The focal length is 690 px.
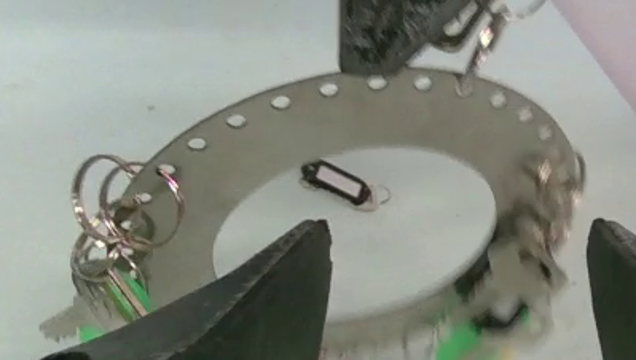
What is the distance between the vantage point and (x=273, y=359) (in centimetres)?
10.6

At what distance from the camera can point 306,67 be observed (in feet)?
1.720

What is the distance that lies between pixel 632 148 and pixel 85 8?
0.497m

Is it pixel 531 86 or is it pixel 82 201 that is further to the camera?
pixel 531 86

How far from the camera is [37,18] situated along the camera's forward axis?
0.453 metres

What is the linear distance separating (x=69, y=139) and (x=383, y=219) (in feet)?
0.626

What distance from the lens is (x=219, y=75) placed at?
1.587 feet

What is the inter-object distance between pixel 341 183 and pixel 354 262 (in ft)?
0.187

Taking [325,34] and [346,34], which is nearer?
[346,34]

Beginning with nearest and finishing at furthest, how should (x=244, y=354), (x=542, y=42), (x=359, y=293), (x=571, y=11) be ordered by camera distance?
(x=244, y=354)
(x=359, y=293)
(x=542, y=42)
(x=571, y=11)

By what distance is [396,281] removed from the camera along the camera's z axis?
432 millimetres

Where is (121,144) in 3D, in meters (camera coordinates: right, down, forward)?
(-0.108, -0.021, 0.420)

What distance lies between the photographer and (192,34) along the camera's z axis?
0.497 meters

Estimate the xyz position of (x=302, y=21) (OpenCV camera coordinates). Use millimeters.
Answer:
(-11, -127, 556)

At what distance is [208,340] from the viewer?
8.7cm

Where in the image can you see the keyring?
[260, 134]

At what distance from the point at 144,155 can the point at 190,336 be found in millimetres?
344

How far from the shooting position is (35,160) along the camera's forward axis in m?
0.394
